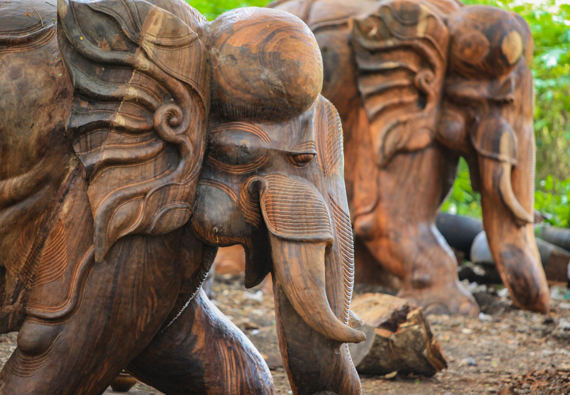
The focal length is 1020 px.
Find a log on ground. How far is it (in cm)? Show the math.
Position in the image: (394, 338)
Edges: (351, 304), (437, 371)
Apparent span = √((437 - 351)² + (371 - 304)²) = 109 px
Actual span ≈ 33.0 cm
Distance = focal length · actual span / apparent span = 1020 · 33.0 / 109 = 308.8 cm
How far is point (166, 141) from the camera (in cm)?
212.4
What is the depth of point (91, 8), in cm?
209.5
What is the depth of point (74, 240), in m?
2.126
